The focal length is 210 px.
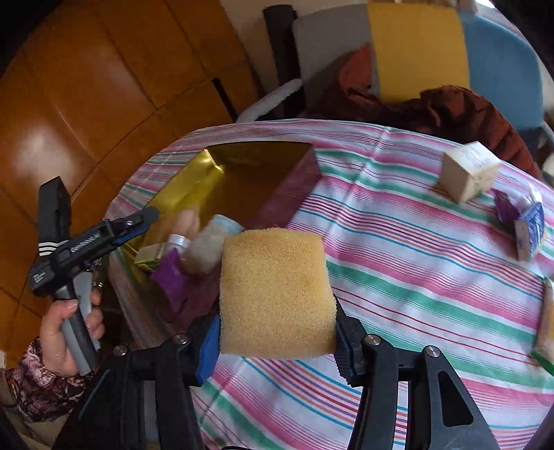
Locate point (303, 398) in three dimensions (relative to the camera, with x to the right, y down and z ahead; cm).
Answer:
(2.4, 13.3, 14.5)

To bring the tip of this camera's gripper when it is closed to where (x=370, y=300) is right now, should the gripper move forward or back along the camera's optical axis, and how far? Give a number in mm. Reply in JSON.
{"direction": "forward", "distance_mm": 48}

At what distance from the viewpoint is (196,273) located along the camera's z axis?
0.789 feet

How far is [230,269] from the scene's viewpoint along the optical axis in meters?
0.107

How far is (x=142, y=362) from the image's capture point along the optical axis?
6.3 cm

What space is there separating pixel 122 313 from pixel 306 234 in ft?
1.215

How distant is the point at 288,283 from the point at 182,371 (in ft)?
0.204

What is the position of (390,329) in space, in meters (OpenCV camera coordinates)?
(0.100, 0.077, 0.156)

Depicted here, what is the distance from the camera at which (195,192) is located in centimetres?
41.0

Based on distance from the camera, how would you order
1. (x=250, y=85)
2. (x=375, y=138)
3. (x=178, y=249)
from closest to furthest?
(x=178, y=249) → (x=375, y=138) → (x=250, y=85)

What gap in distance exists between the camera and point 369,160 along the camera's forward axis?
0.287 meters

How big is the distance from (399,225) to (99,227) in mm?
307

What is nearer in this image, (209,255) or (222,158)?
(209,255)

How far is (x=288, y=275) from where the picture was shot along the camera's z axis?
10.3 centimetres

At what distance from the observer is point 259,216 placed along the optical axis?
0.700ft

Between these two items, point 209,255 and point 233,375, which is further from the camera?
point 209,255

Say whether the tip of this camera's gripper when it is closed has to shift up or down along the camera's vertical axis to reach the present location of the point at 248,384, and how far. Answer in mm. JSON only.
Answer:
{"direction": "down", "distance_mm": 97}

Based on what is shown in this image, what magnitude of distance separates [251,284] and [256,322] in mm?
19

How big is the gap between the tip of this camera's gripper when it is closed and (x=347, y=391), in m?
0.105

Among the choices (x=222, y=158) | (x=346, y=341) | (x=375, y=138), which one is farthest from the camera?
(x=222, y=158)

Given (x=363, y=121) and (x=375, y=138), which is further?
(x=363, y=121)

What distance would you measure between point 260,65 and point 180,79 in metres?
0.585

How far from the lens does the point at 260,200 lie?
0.316 metres

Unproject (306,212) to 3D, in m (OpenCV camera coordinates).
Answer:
(0.039, -0.037, 0.266)

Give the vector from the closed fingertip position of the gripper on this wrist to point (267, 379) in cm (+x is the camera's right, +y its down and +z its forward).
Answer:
(-0.9, 8.9, 3.7)

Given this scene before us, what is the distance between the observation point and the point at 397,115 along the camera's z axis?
1.515ft

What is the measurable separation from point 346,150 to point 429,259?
8.54 inches
